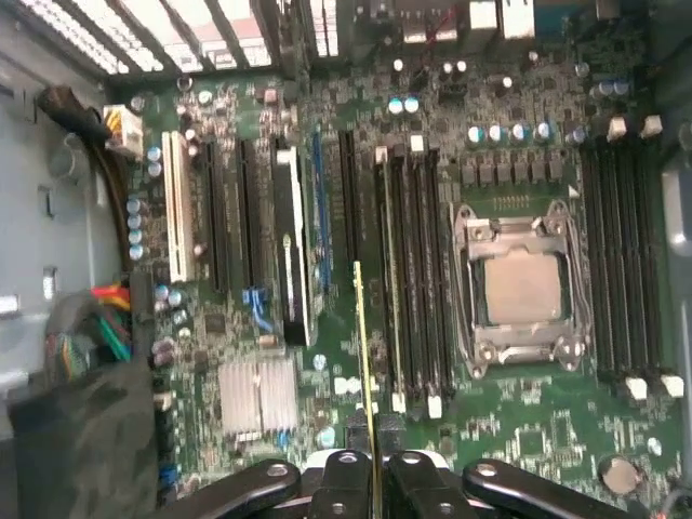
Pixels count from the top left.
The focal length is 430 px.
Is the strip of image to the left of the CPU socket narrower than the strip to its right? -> no
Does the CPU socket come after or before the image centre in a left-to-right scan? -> after
